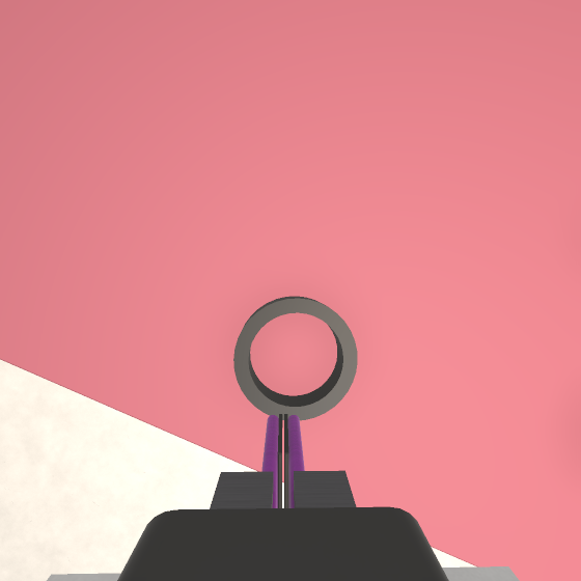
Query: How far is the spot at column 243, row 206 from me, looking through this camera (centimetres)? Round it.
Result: 28 cm
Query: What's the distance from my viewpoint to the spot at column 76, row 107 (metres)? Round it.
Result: 0.27 m
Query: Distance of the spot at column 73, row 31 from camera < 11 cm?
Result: No
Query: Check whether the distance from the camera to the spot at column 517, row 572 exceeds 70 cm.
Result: No
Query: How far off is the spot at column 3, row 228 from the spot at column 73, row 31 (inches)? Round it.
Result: 7 in
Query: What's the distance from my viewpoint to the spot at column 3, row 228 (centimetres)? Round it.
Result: 27 cm
